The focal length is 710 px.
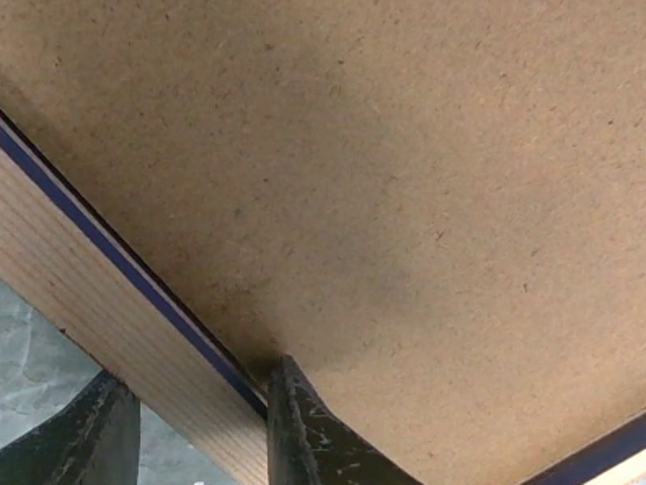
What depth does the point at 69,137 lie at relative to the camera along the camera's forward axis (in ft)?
0.351

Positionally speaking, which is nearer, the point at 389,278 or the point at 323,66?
the point at 323,66

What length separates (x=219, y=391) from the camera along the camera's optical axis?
13.6 cm

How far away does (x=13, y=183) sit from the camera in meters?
0.098

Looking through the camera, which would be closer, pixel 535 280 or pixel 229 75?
pixel 229 75

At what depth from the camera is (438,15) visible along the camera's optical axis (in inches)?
4.55

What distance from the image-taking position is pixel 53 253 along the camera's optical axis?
0.106m

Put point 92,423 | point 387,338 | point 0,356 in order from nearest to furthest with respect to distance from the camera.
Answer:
point 92,423, point 0,356, point 387,338

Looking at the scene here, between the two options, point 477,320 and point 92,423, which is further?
point 477,320

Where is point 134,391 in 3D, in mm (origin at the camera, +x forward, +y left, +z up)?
(125, 35, -27)

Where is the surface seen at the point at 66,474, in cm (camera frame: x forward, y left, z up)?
(7.9, 3.0, -2.7)

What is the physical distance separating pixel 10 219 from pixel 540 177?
0.098 metres

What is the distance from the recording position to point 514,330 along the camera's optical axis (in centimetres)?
16.7

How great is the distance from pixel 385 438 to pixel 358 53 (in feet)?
0.329

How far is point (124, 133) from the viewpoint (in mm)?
109

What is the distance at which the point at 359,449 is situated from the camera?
0.093 m

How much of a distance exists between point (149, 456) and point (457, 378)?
0.076 meters

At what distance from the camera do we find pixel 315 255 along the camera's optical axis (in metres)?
0.136

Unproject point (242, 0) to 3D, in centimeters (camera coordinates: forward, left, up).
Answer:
(10.4, 1.2, 3.5)

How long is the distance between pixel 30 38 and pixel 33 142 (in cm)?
1.6

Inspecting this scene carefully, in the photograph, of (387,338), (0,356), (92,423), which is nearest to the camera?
(92,423)

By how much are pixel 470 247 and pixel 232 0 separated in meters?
0.071

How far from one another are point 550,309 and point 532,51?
0.214 feet
